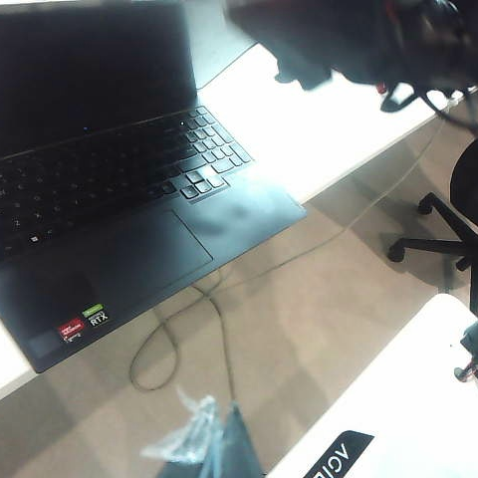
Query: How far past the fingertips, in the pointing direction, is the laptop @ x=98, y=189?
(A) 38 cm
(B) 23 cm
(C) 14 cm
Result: (A)
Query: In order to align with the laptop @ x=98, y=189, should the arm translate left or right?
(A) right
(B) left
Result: (B)
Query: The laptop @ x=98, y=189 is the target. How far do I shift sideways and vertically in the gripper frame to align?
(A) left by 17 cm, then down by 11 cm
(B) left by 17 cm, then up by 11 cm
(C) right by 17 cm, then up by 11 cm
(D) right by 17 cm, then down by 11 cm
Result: (A)
